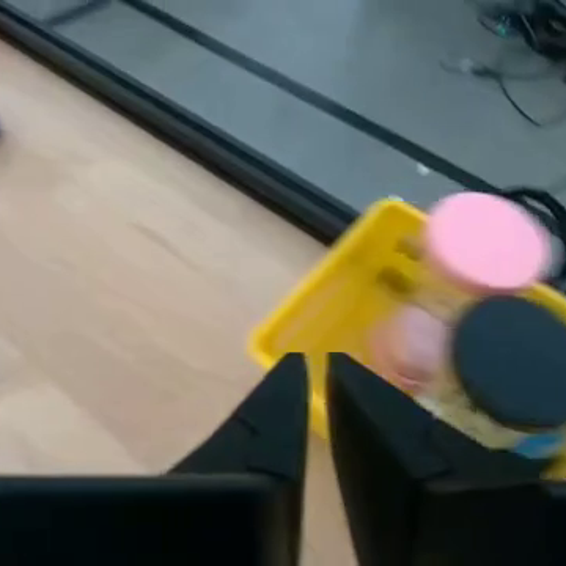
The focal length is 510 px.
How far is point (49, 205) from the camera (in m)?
0.308
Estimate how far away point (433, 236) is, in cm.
18.4
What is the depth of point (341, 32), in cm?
195.0
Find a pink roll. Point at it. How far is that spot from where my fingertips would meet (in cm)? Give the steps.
Where the fingertips would meet: pixel (315, 372), depth ≈ 10.9 cm
Pink roll: pixel (485, 242), depth ≈ 18.3 cm
Ahead = object depth - fingertip depth = 18.3 - 10.9 = 7.4 cm
Right of the fingertips ≈ 6.8 cm
Down from the fingertips ≈ -3.4 cm
Total distance = √(ahead² + right² + down²) = √(7.4² + 6.8² + (-3.4)²) = 10.6 cm
